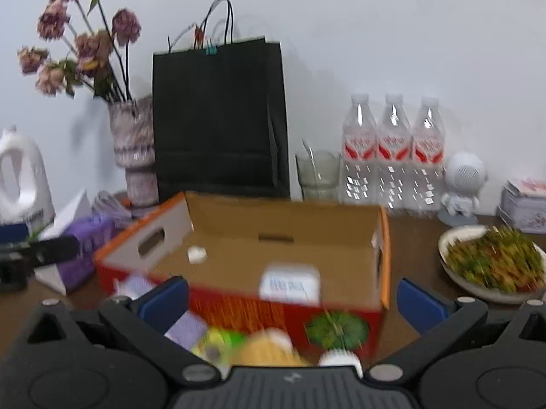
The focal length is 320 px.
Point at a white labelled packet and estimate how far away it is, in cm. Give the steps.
Position in the image: (291, 283)
Endpoints: (259, 285), (320, 285)
Span in the image = 320 - 259 = 61 px
Actual span: about 6.5 cm
Depth = focal length * actual span / span in the image = 320 * 6.5 / 61 = 34.1 cm
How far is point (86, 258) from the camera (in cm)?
39.8
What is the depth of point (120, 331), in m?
0.067
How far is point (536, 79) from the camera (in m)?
0.455
